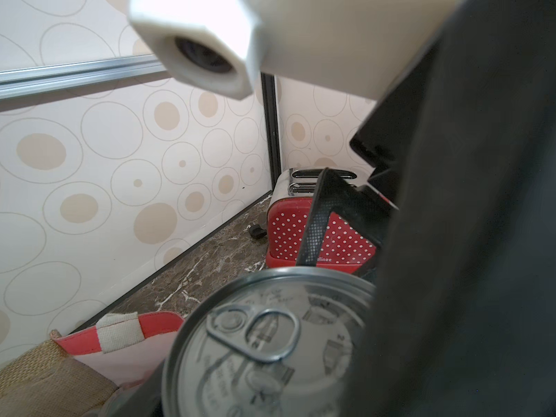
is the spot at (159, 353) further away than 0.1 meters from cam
yes
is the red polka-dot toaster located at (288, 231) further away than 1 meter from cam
no
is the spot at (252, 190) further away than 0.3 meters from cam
yes
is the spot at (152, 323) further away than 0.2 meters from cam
yes
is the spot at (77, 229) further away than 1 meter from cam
no
